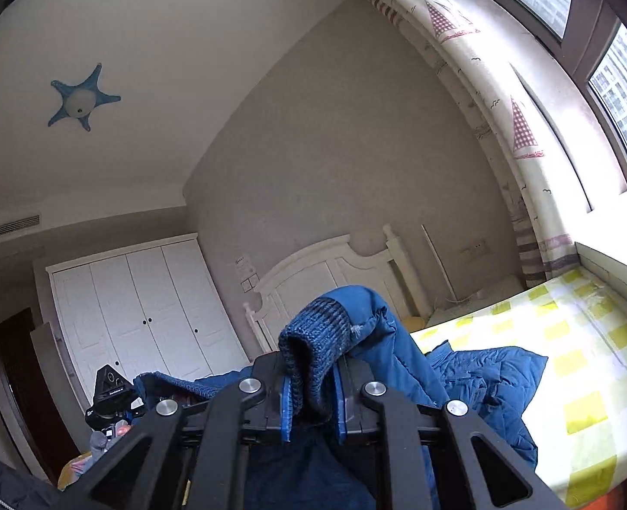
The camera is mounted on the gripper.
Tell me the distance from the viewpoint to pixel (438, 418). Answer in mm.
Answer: 66 mm
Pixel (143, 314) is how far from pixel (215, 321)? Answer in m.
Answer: 0.748 m
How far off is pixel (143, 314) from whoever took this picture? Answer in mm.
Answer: 2028 mm
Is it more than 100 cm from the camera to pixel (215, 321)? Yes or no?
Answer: yes
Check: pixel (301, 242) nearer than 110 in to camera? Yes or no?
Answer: yes
